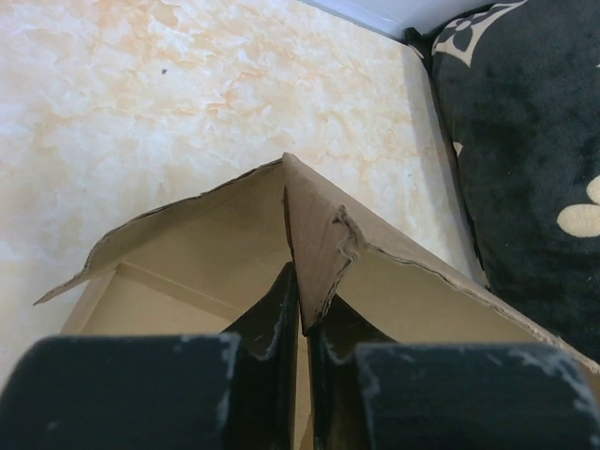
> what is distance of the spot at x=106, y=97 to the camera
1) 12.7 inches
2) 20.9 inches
1
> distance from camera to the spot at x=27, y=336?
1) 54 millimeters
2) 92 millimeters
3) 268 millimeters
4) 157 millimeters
3
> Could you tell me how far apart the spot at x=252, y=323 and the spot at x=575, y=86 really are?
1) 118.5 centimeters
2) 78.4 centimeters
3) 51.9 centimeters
3
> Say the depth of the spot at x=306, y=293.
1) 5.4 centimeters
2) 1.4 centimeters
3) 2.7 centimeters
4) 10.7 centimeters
4
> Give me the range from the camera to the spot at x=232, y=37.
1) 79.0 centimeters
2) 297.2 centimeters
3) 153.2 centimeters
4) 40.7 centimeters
4
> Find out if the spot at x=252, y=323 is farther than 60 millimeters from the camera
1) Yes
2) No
1
